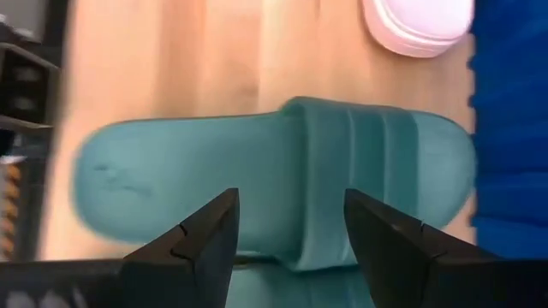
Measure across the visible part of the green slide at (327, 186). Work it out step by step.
Real size ≈ 23.5 cm
Opposite edges: (79, 157), (462, 202)
Size in the image = √((462 − 79)² + (202 − 157)²) = 386 px
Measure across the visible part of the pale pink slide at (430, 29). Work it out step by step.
Real size ≈ 6.3 cm
Opposite edges: (369, 29), (467, 29)
Size in the image = 467 − 369 = 98 px
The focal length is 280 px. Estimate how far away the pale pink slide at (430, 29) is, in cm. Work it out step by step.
Distance = focal length × real size / size in the image = 280 × 6.3 / 98 = 18.0 cm
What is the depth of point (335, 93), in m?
0.203
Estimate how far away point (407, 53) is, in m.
0.200
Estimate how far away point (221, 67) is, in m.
0.197
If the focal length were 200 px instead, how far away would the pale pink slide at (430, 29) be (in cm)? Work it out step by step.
Distance = focal length × real size / size in the image = 200 × 6.3 / 98 = 12.9 cm
